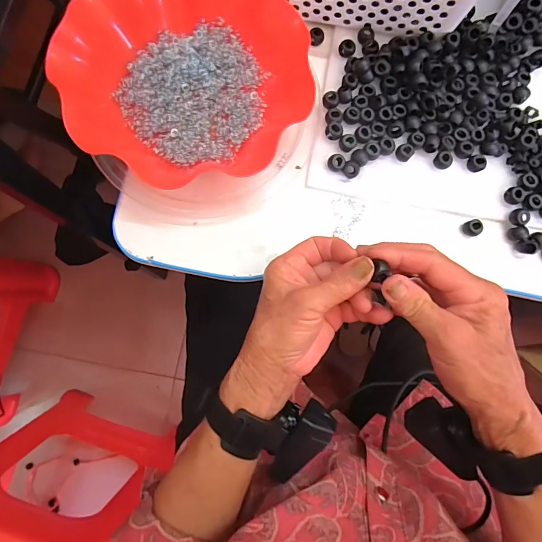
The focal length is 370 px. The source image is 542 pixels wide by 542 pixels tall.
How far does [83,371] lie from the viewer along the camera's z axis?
3.154 ft

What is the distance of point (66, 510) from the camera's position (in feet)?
3.013

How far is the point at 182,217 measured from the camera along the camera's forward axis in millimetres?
369

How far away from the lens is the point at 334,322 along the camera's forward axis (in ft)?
1.045

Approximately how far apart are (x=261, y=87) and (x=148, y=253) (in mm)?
204

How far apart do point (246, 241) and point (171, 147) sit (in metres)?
0.116

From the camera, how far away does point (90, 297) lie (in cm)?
98.9

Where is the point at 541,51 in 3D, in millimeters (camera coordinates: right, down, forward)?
(290, -237, 395)

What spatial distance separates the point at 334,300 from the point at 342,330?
0.760m

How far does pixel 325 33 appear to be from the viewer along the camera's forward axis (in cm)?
40.5

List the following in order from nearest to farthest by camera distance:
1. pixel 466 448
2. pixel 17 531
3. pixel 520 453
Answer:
1. pixel 520 453
2. pixel 466 448
3. pixel 17 531

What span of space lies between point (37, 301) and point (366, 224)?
0.885 meters

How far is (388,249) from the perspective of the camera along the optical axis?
28.3 cm

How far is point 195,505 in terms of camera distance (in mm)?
295

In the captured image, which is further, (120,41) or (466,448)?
(120,41)

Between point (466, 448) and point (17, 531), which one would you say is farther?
point (17, 531)

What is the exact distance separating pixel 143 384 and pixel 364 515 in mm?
779

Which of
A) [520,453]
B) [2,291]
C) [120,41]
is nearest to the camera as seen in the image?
[520,453]

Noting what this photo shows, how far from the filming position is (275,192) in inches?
14.84

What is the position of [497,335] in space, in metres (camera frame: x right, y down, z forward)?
(0.149, 0.042, 0.251)

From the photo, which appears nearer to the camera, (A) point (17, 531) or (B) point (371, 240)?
(B) point (371, 240)

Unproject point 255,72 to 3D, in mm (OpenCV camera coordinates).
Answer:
(-17, -205, 375)

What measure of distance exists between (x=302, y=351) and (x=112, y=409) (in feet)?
2.635
